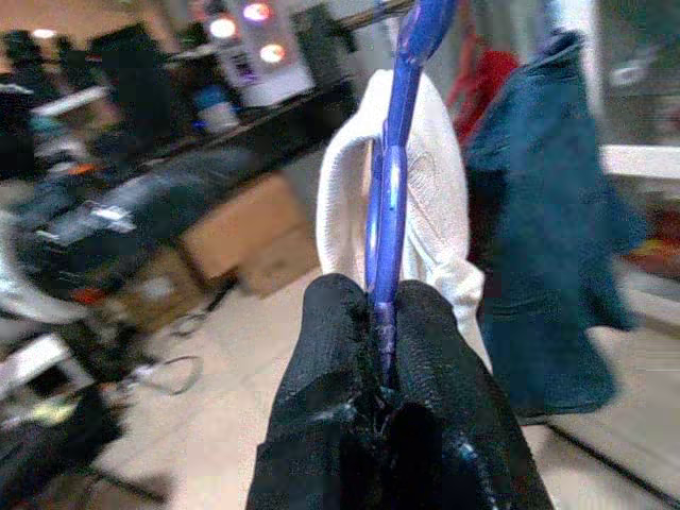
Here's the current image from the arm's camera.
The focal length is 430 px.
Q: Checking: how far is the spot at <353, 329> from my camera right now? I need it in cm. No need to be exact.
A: 7 centimetres
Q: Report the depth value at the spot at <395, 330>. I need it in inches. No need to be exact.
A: 3 inches
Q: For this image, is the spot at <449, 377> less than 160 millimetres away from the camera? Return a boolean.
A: true
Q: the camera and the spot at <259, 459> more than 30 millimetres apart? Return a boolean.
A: true
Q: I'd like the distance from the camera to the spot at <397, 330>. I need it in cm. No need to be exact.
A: 8 centimetres
